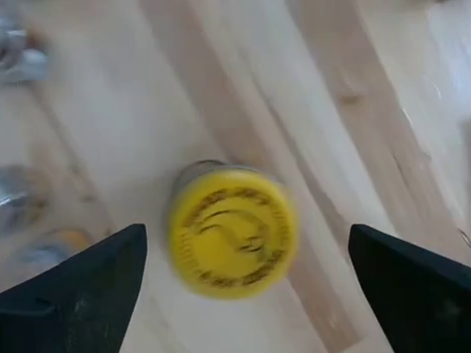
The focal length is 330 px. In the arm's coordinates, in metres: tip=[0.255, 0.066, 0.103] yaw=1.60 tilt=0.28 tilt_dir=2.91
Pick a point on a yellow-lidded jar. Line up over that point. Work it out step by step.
Yellow-lidded jar: pixel (231, 231)
Going straight down, the gripper lands at: (246, 232)
Error right in the image ≈ -0.005 m
Error up in the image ≈ 0.001 m
Image right, in the arm's axes = (cos(yaw), sin(yaw)) = (cos(1.60), sin(1.60)) = (-0.029, 1.000)
Image up, in the arm's axes = (-sin(yaw), cos(yaw)) = (-1.000, -0.029)
Move = error right · image right + error up · image up = -0.005 · (-0.029, 1.000) + 0.001 · (-1.000, -0.029) = (-0.001, -0.005) m
Target = tip + move = (0.255, 0.066) + (-0.001, -0.005) = (0.254, 0.061) m
Distance to move = √((-0.001)² + (-0.005)²) = 0.005 m
Lined up before the move (within 0.02 m)? 0.005 < 0.02, so yes
